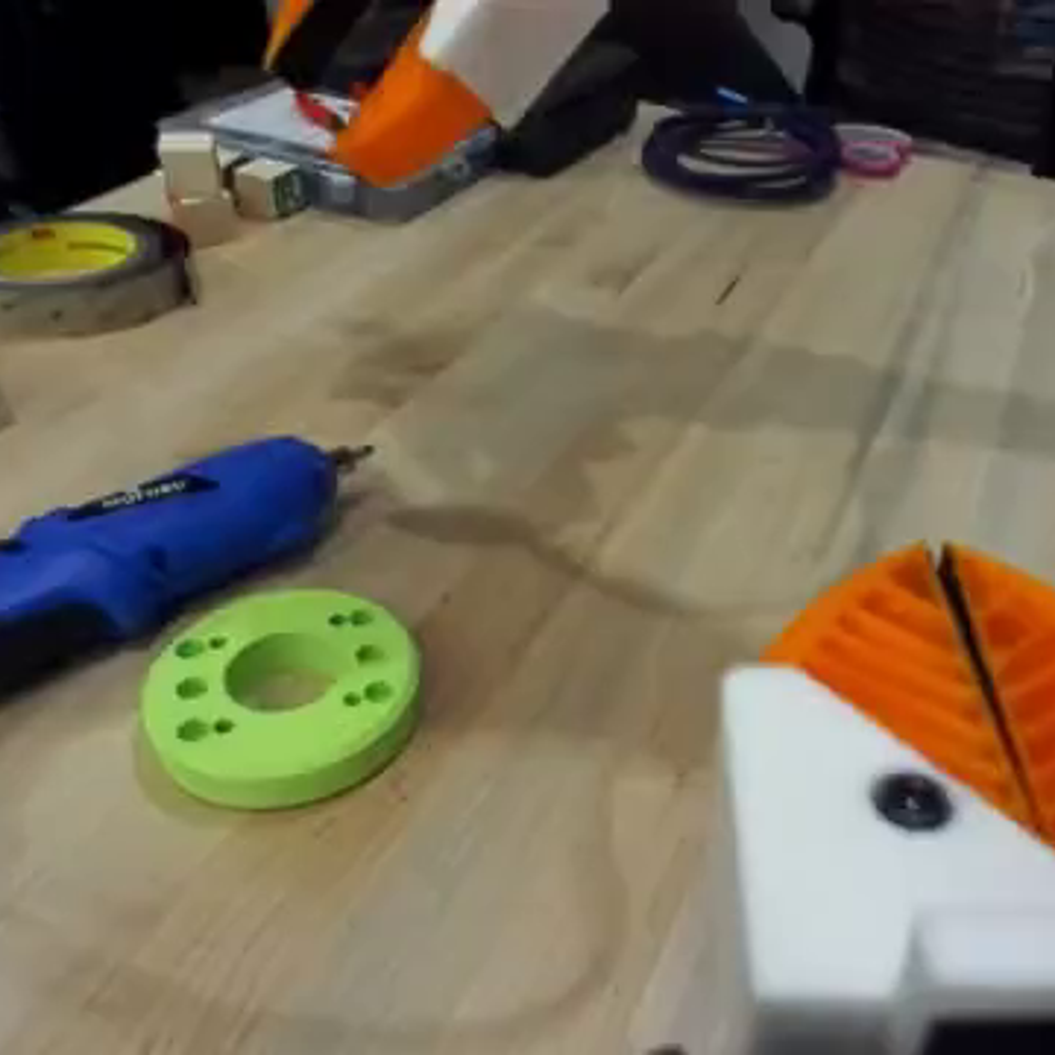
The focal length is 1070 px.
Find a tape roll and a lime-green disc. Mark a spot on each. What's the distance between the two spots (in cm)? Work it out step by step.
Tape roll: at (60, 276), depth ≈ 55.1 cm
Lime-green disc: at (262, 748), depth ≈ 33.3 cm
Difference across the image ≈ 27.6 cm
Depth difference = 55.1 - 33.3 = 21.8 cm
Total distance = sqrt(difference across the image^2 + depth difference^2) = sqrt(27.6^2 + 21.8^2) = 35.2 cm
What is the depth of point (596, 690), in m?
0.389
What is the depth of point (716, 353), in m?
0.601
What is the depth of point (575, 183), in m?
0.796
